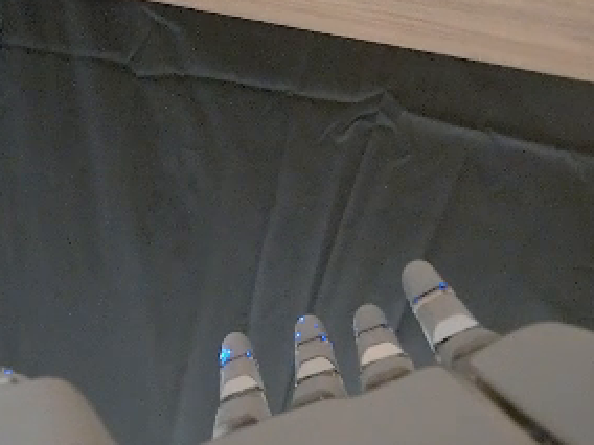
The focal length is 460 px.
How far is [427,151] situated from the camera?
558mm

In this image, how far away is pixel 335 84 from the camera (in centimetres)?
60.6

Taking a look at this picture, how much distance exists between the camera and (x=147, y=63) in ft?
2.369

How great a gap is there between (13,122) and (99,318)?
0.388m

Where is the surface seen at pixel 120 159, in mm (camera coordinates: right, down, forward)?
(-284, -90, 731)

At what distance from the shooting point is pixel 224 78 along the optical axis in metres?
0.666

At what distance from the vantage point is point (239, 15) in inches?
25.95

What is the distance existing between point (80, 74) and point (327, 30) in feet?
1.406

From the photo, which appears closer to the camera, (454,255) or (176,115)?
(454,255)

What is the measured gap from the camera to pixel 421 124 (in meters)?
0.564

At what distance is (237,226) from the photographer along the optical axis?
2.093 feet

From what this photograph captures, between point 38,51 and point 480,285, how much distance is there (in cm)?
79.5

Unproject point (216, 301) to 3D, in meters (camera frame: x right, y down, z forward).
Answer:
(-0.116, 0.104, 0.642)

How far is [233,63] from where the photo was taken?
661 mm

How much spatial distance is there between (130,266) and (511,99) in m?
0.542

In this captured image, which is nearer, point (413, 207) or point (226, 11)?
point (413, 207)

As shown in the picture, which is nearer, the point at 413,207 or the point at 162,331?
the point at 413,207

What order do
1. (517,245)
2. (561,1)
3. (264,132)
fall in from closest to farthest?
1. (561,1)
2. (517,245)
3. (264,132)

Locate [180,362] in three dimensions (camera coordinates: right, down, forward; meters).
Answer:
(-0.175, 0.192, 0.658)

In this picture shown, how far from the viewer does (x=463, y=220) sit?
0.534 meters

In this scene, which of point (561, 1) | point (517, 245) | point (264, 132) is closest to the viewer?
point (561, 1)

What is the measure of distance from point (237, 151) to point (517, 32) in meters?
0.336

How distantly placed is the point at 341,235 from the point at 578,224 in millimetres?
237
